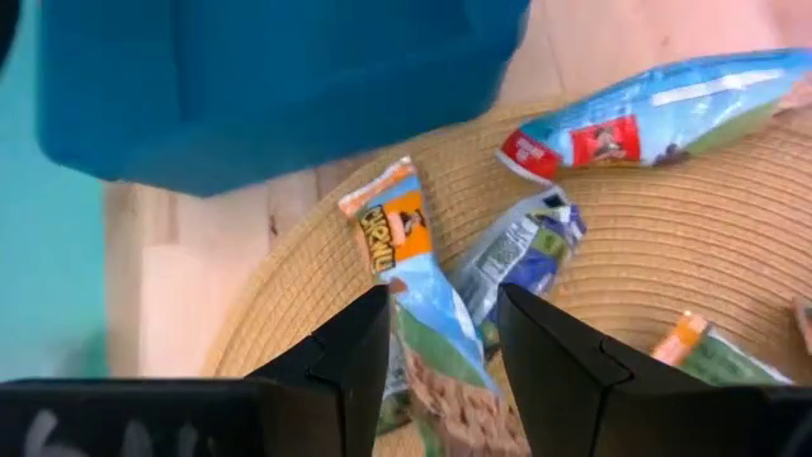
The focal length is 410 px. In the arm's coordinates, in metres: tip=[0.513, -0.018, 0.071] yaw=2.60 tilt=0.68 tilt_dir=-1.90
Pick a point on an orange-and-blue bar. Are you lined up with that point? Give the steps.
Orange-and-blue bar: pixel (412, 291)
Where the gripper would land, going straight down: (456, 318)
Error right in the image ≈ -0.016 m
Error up in the image ≈ 0.010 m
Image right, in the arm's axes = (cos(yaw), sin(yaw)) = (cos(2.60), sin(2.60)) = (-0.857, 0.516)
Image up, in the arm's axes = (-sin(yaw), cos(yaw)) = (-0.516, -0.857)
Move = error right * image right + error up * image up = -0.016 * (-0.857, 0.516) + 0.010 * (-0.516, -0.857) = (0.009, -0.017) m
Target = tip + move = (0.513, -0.018) + (0.009, -0.017) = (0.522, -0.035) m
Length of the move = sqrt(0.009^2 + (-0.017)^2) = 0.019 m
Lined up (within 0.02 m)? 0.019 < 0.02, so yes
